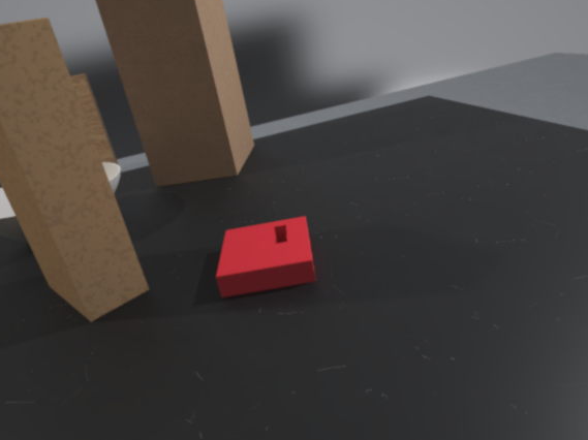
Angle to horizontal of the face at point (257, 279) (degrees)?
90 degrees.
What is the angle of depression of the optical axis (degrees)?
24 degrees.
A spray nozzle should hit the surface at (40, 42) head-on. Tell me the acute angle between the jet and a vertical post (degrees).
90 degrees.
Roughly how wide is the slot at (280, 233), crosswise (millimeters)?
10 mm.
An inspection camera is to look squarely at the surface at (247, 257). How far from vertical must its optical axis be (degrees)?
0 degrees.
